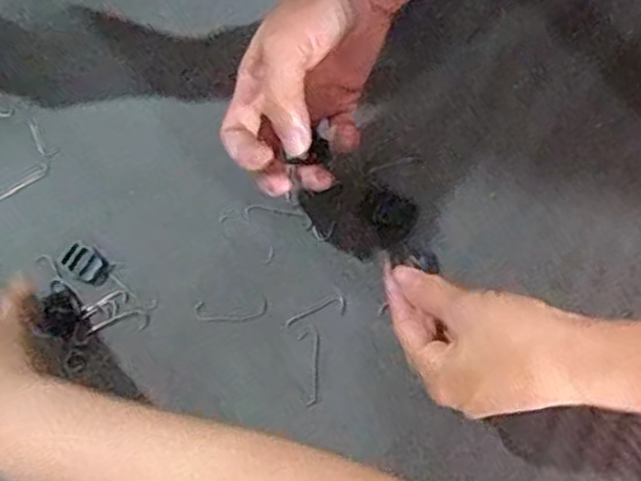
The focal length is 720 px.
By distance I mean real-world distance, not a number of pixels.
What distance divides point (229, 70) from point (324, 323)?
0.619ft

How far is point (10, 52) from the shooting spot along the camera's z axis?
49.0 cm

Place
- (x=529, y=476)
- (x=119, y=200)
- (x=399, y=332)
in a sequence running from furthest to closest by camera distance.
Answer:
(x=119, y=200) > (x=529, y=476) > (x=399, y=332)

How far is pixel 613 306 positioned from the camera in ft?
1.47

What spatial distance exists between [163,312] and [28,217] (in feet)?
0.37

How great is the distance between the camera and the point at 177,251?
0.47 m

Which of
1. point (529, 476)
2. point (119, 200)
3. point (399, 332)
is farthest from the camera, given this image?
point (119, 200)

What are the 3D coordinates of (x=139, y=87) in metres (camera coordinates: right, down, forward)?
(-0.125, -0.106, 0.500)

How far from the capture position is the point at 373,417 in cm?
44.0

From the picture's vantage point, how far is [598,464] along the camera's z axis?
42.8 cm

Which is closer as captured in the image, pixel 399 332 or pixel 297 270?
pixel 399 332

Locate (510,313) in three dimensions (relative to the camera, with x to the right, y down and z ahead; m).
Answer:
(0.091, 0.035, 0.341)

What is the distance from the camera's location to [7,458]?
0.32 metres

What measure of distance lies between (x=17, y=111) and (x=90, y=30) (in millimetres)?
74

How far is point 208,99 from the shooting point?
0.50 metres

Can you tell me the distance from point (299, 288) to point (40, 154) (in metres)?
0.20

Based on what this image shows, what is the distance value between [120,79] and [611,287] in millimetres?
357

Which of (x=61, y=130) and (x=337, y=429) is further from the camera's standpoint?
(x=61, y=130)

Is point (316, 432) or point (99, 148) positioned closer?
point (316, 432)

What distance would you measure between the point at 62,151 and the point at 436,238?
0.26 meters

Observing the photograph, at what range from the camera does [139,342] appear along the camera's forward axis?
0.45m

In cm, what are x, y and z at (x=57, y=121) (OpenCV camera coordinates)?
(-17.7, -8.0, 49.0)

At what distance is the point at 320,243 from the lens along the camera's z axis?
46.3 cm
